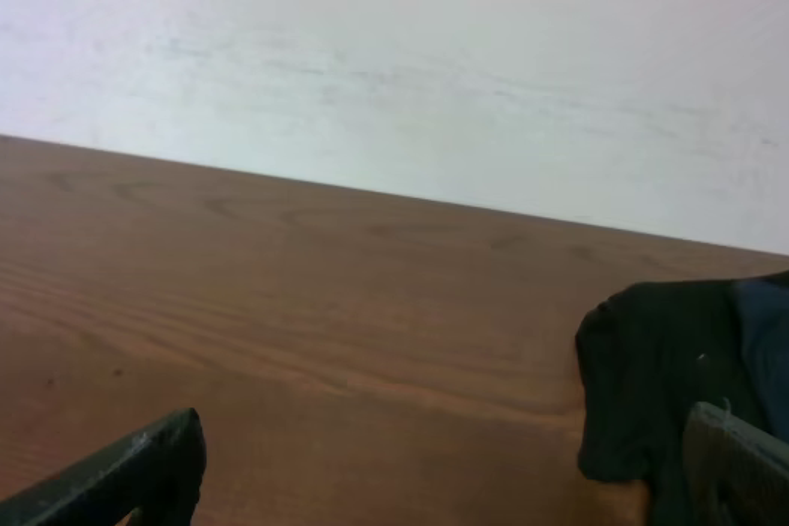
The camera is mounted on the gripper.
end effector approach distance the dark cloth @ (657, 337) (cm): 22.1
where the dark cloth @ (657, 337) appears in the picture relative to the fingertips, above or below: above
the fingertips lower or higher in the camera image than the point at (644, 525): higher
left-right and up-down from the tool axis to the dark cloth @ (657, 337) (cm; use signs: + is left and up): (-15.4, -11.7)
